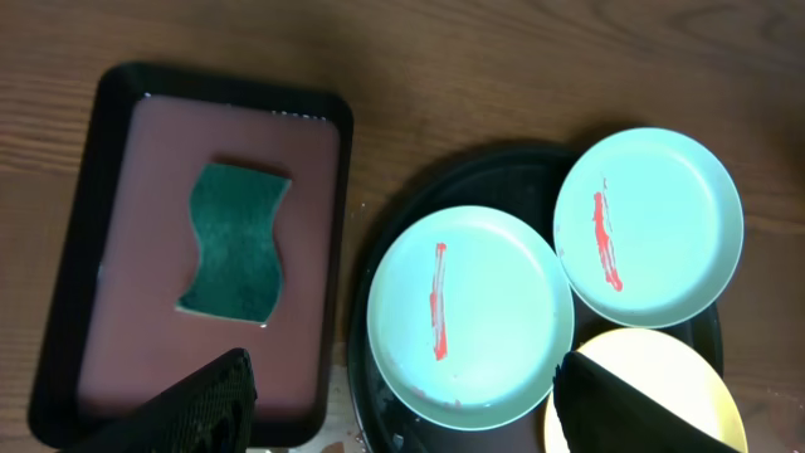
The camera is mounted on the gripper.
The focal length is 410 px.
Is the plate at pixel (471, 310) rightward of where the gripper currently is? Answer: yes
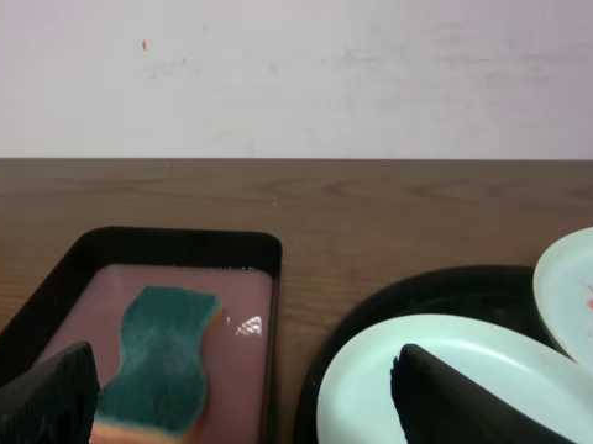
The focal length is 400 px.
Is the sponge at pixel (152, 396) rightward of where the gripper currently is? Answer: no
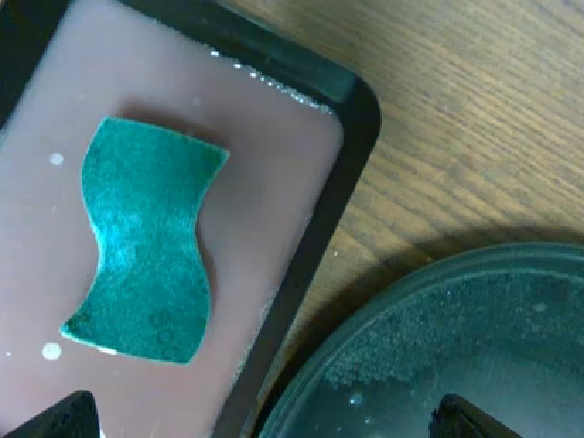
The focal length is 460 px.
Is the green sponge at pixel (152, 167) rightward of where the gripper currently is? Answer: no
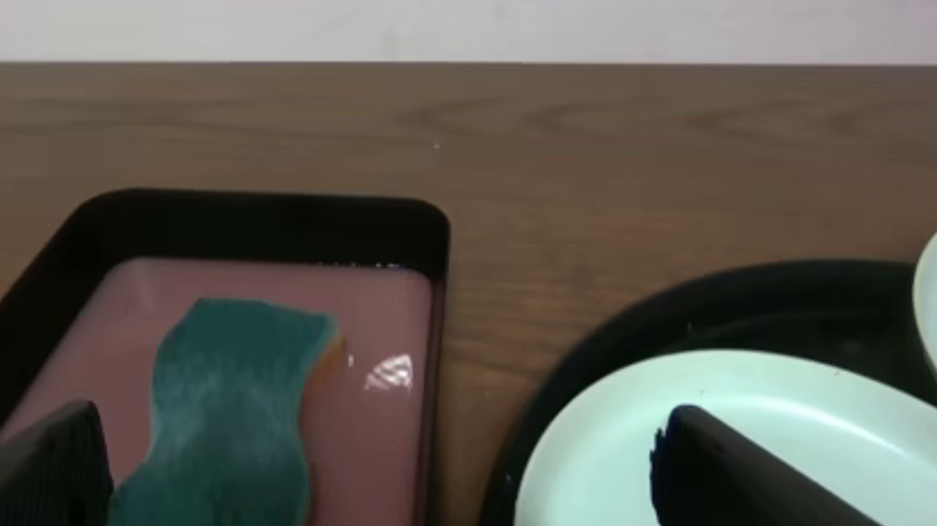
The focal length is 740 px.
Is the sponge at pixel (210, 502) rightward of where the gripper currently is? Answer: no
